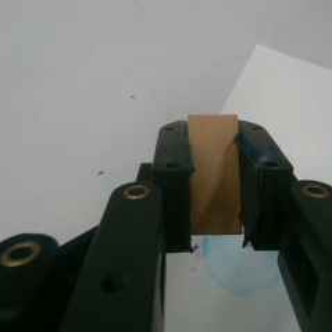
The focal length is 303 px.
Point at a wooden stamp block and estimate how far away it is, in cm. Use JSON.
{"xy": [214, 174], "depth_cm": 10.3}
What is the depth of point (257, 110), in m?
0.19
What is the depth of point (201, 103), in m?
0.19
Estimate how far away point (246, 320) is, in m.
0.15
